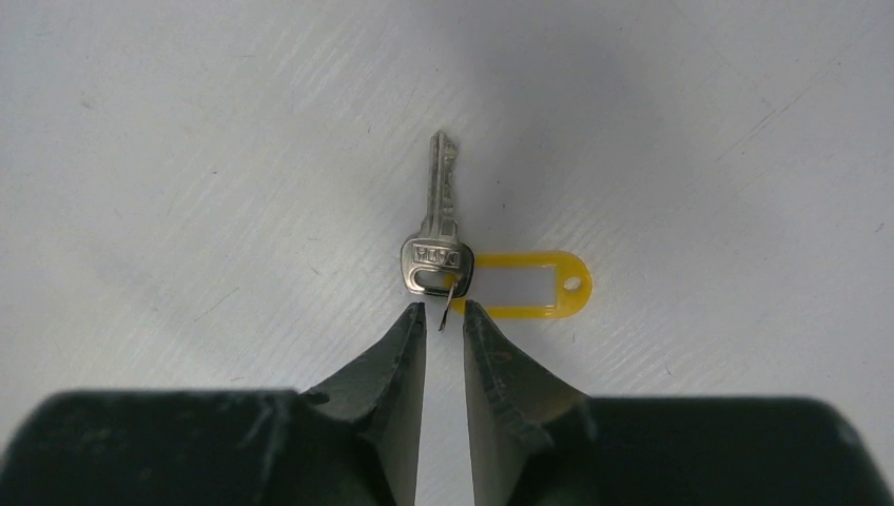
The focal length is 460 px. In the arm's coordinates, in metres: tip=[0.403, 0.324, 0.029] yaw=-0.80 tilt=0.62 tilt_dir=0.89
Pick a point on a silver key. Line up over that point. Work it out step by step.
Silver key: at (438, 227)
Spot straight below the gripper: (445, 303)
Gap right in the image ≈ -0.002 m
Gap up in the image ≈ 0.027 m
Image right, in the arm's axes = (cos(yaw), sin(yaw)) = (cos(-0.80), sin(-0.80)) = (0.697, -0.717)
Image up, in the arm's axes = (-sin(yaw), cos(yaw)) = (0.717, 0.697)
Move = gap right · image right + gap up · image up = -0.002 · (0.697, -0.717) + 0.027 · (0.717, 0.697) = (0.018, 0.020) m
New position = tip + move = (0.403, 0.324) + (0.018, 0.020) = (0.421, 0.344) m
Length of the move = √(0.018² + 0.020²) = 0.027 m
Lined up to begin with (within 0.02 m)? 0.027 ≥ 0.02, so no
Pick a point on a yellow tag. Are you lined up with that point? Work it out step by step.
Yellow tag: at (527, 285)
Spot straight below the gripper: (445, 303)
Gap right in the image ≈ 0.028 m
Gap up in the image ≈ 0.006 m
Image right, in the arm's axes = (cos(yaw), sin(yaw)) = (cos(-0.80), sin(-0.80)) = (0.697, -0.717)
Image up, in the arm's axes = (-sin(yaw), cos(yaw)) = (0.717, 0.697)
Move = gap right · image right + gap up · image up = 0.028 · (0.697, -0.717) + 0.006 · (0.717, 0.697) = (0.024, -0.016) m
New position = tip + move = (0.403, 0.324) + (0.024, -0.016) = (0.427, 0.308) m
Length of the move = √(0.024² + (-0.016)²) = 0.029 m
Lined up (within 0.02 m)? 0.029 ≥ 0.02, so no
